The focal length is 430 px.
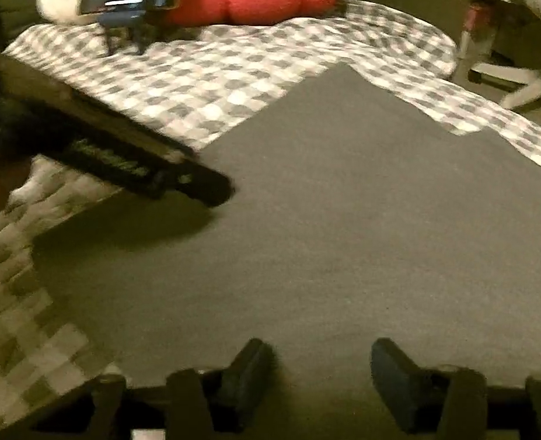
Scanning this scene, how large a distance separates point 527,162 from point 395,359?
0.235m

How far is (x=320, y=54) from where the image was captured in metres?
0.437

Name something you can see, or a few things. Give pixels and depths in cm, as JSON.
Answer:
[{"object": "small stand", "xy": [125, 20], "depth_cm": 48.0}]

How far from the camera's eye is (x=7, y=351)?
18.2cm

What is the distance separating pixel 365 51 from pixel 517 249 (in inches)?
13.46

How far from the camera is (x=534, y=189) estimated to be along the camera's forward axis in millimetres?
247

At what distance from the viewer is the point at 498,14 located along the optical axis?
1569 mm

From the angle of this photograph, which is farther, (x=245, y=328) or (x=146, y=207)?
(x=146, y=207)

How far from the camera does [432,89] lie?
40.9 centimetres

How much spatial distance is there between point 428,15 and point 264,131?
504mm

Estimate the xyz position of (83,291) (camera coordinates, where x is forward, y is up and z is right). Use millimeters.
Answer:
(199, -34, -93)

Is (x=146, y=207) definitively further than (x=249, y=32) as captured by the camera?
No

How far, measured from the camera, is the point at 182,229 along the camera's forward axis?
0.228 metres

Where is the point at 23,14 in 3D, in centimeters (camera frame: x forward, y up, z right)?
(66.4, 39.1, -48.1)

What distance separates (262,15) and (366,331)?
501 millimetres

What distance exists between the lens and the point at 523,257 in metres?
0.205

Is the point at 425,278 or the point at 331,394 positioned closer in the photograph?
the point at 331,394

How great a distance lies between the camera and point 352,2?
67.3 cm
